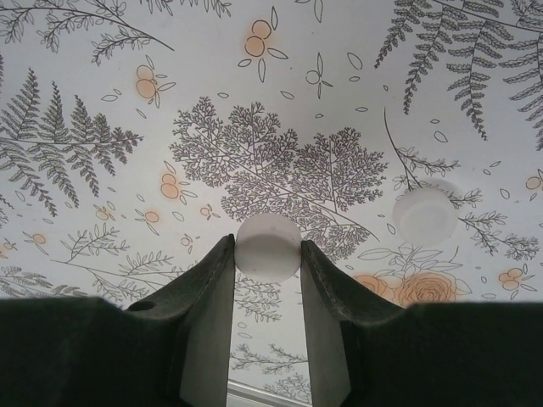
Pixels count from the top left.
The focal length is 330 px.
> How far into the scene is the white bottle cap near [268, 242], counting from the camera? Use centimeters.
13.5 centimeters
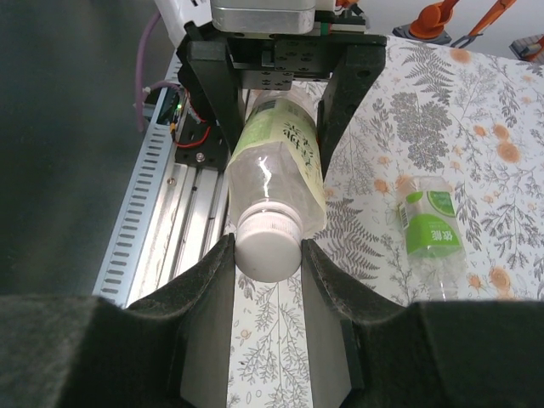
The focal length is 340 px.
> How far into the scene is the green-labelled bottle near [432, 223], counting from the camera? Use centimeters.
40.4 centimeters
